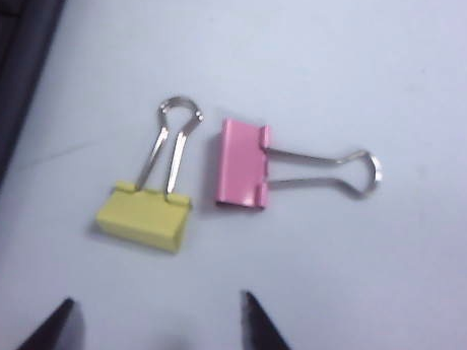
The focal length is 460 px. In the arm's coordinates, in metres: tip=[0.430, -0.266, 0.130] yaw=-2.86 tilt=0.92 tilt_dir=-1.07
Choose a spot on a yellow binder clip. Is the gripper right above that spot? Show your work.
Yellow binder clip: pixel (142, 216)
Spot straight below the gripper: (209, 310)
Gap right in the image ≈ -0.020 m
Gap up in the image ≈ 0.025 m
Image right, in the arm's axes = (cos(yaw), sin(yaw)) = (cos(-2.86), sin(-2.86)) = (-0.961, -0.278)
Image up, in the arm's axes = (-sin(yaw), cos(yaw)) = (0.278, -0.961)
Move = gap right × image right + gap up × image up = -0.020 × (-0.961, -0.278) + 0.025 × (0.278, -0.961) = (0.026, -0.018) m
Goal = tip + move = (0.430, -0.266) + (0.026, -0.018) = (0.456, -0.284) m
Distance to move = √(0.026² + (-0.018)²) = 0.032 m
Lined up (within 0.02 m)? 0.032 ≥ 0.02, so no
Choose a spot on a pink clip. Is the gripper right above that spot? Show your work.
Pink clip: pixel (242, 164)
Spot straight below the gripper: (209, 310)
Gap right in the image ≈ 0.010 m
Gap up in the image ≈ 0.040 m
Image right, in the arm's axes = (cos(yaw), sin(yaw)) = (cos(-2.86), sin(-2.86)) = (-0.961, -0.278)
Image up, in the arm's axes = (-sin(yaw), cos(yaw)) = (0.278, -0.961)
Move = gap right × image right + gap up × image up = 0.010 × (-0.961, -0.278) + 0.040 × (0.278, -0.961) = (0.002, -0.041) m
Goal = tip + move = (0.430, -0.266) + (0.002, -0.041) = (0.432, -0.307) m
Distance to move = √(0.002² + (-0.041)²) = 0.041 m
Lined up (within 0.02 m)? 0.041 ≥ 0.02, so no
